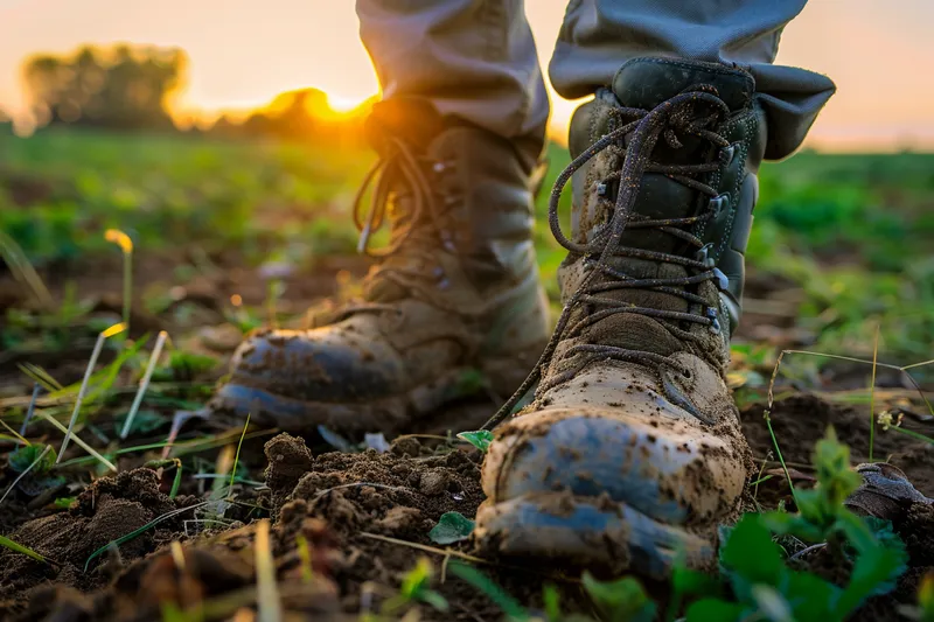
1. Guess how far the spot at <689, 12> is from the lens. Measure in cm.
57.1cm
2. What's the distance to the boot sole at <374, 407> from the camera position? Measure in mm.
683mm
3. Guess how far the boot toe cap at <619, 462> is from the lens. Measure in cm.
45.6cm
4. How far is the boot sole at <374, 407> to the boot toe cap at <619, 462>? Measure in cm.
25.5cm
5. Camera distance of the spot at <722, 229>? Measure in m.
0.582m
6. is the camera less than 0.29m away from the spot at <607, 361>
no
